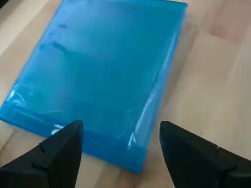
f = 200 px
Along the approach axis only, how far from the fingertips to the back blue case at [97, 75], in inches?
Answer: About 3.3 in.
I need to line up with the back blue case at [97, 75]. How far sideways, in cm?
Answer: 1.7 cm left.
